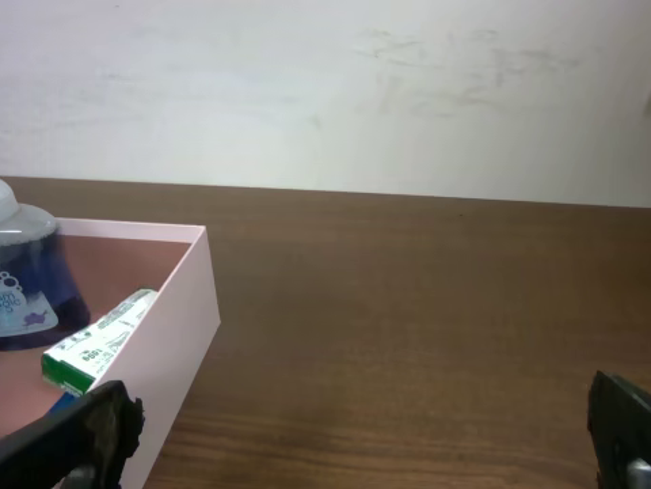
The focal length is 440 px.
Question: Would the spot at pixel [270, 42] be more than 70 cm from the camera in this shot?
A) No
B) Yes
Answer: A)

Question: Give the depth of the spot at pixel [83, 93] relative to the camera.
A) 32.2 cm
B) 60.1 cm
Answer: B)

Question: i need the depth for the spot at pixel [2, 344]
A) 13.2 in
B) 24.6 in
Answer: A)

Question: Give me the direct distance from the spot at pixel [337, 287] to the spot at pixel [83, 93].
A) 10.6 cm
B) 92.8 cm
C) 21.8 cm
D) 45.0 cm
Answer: D)

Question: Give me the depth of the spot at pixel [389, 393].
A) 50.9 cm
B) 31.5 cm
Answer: B)

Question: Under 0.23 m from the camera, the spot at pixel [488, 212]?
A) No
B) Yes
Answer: A)

